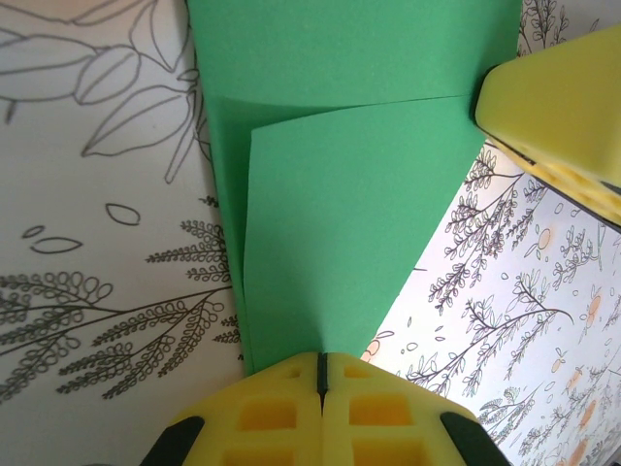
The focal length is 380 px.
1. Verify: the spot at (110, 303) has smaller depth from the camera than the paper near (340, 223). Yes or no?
yes
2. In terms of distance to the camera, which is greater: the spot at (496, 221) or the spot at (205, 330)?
the spot at (496, 221)
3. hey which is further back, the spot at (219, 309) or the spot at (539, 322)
the spot at (539, 322)
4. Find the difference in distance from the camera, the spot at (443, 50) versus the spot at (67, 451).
about 2.5cm
